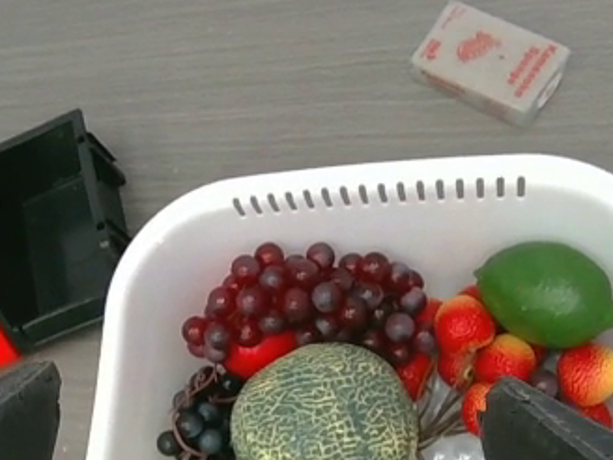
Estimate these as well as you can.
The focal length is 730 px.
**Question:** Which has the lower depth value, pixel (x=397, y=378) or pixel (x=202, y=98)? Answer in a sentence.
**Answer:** Pixel (x=397, y=378) is closest.

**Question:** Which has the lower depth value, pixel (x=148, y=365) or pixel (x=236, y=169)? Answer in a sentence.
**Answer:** Pixel (x=148, y=365) is closest.

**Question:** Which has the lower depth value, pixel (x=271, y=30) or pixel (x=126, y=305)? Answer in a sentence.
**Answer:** Pixel (x=126, y=305) is closest.

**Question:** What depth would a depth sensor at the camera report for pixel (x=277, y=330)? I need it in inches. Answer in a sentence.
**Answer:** Pixel (x=277, y=330) sits about 19.3 inches away.

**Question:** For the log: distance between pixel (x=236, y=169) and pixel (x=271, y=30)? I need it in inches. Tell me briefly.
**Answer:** About 5.9 inches.

